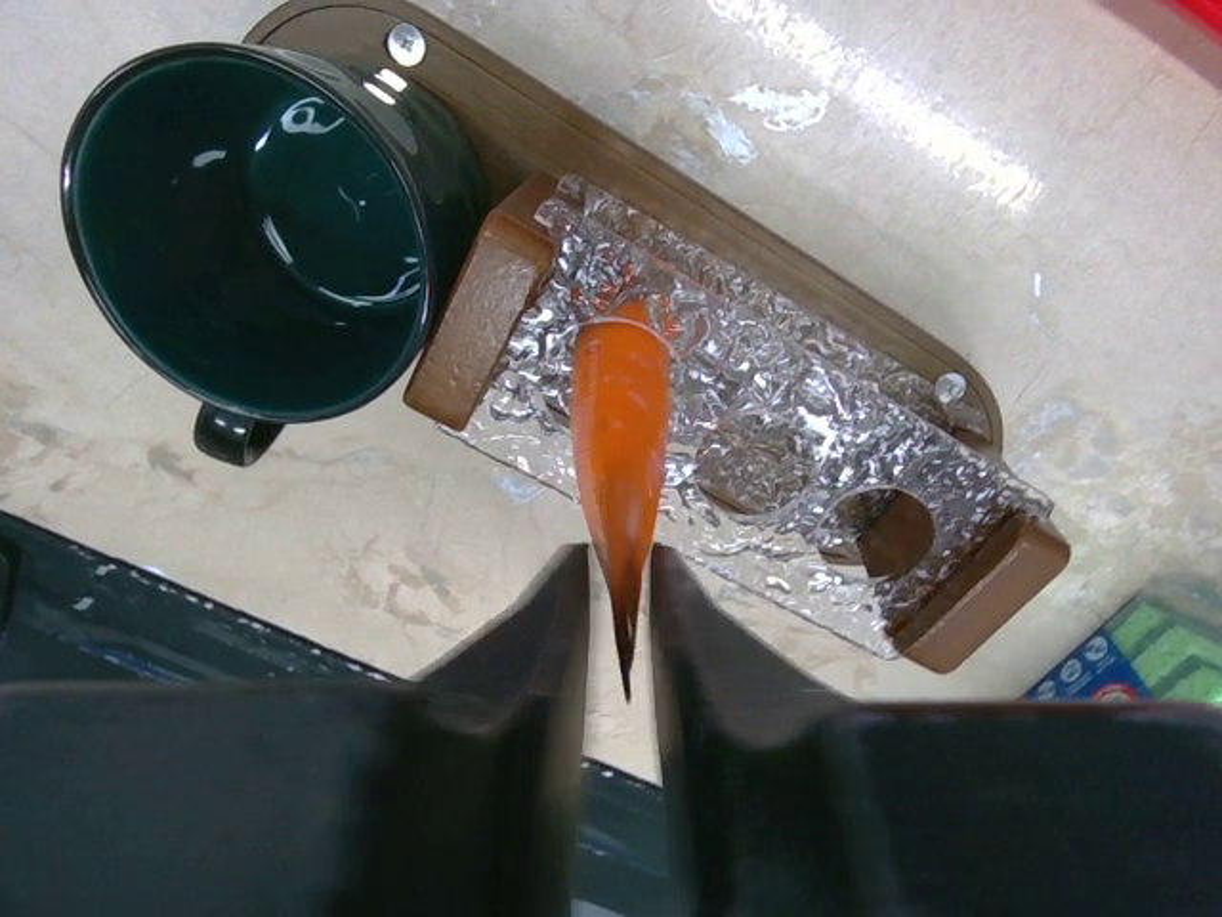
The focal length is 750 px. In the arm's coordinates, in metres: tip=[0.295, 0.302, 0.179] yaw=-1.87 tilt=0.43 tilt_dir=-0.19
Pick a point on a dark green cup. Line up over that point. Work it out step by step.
Dark green cup: at (273, 209)
Spot straight below the gripper: (644, 334)
Error right in the picture ~ -0.120 m
Error up in the picture ~ 0.053 m
Picture right, in the arm's axes = (cos(yaw), sin(yaw)) = (cos(-1.87), sin(-1.87)) = (-0.295, -0.956)
Picture up, in the arm's axes = (-sin(yaw), cos(yaw)) = (0.956, -0.295)
Move = error right * picture right + error up * picture up = -0.120 * (-0.295, -0.956) + 0.053 * (0.956, -0.295) = (0.086, 0.099) m
Goal = tip + move = (0.295, 0.302) + (0.086, 0.099) = (0.381, 0.401) m
Distance to move = sqrt(0.086**2 + 0.099**2) = 0.131 m
Lined up already (within 0.02 m)? 0.131 >= 0.02, so no
